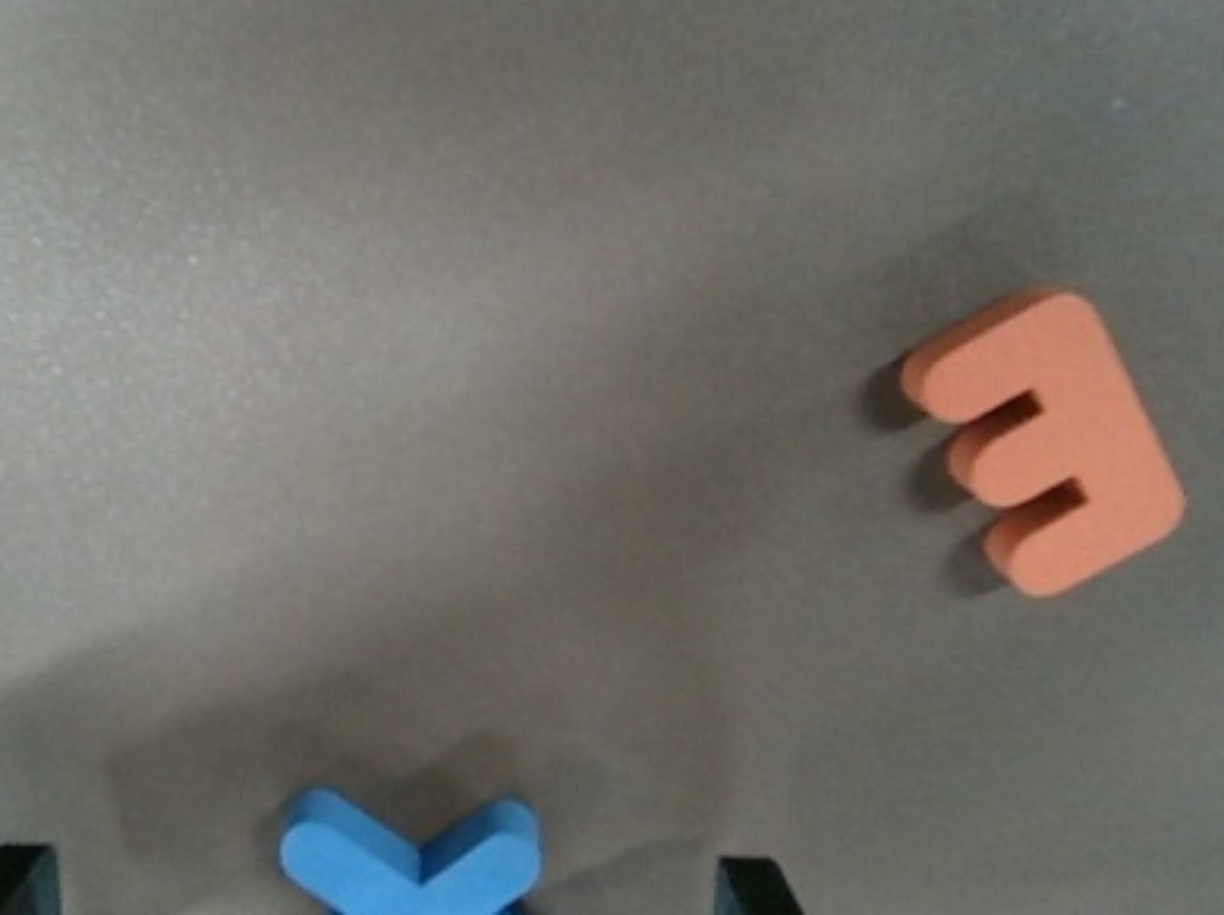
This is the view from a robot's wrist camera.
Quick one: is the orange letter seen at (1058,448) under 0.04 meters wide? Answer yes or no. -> yes
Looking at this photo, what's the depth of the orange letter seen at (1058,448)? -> That's 0.134 meters.
